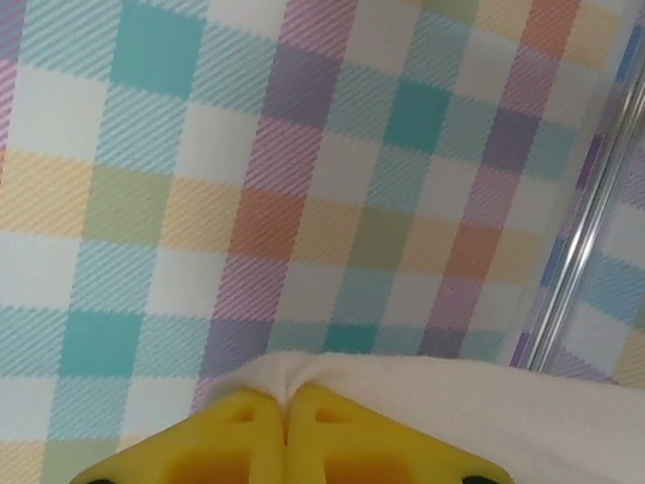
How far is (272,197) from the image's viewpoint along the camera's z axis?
68.5 cm

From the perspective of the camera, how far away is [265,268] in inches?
28.19

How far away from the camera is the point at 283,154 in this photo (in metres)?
0.672

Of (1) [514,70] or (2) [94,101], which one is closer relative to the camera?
(2) [94,101]

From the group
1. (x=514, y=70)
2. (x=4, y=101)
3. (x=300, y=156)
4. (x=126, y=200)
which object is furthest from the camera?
(x=514, y=70)

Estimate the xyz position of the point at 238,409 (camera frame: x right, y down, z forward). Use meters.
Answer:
(-0.012, 0.024, 0.082)

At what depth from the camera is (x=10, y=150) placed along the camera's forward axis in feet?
1.749

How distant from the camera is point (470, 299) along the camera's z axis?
2.973 ft

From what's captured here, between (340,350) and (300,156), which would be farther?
(340,350)

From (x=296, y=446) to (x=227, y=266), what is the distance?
2.063 feet

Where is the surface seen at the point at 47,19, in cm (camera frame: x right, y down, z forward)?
(-26.7, -21.6, 50.7)

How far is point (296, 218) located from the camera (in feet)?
2.333

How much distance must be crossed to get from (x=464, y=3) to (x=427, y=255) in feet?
1.149

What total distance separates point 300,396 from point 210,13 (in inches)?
22.42

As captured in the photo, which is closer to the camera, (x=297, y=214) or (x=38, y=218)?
(x=38, y=218)

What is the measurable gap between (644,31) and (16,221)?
0.933 m

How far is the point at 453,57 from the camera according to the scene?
735 mm

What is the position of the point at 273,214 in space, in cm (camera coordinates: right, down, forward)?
(-6.2, -3.5, 69.4)

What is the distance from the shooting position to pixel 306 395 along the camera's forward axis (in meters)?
0.087

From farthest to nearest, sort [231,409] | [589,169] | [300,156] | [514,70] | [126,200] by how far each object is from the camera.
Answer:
[589,169] → [514,70] → [300,156] → [126,200] → [231,409]

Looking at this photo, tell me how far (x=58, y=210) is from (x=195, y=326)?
224mm

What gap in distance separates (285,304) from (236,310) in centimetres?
6.7

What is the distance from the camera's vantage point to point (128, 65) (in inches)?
21.89
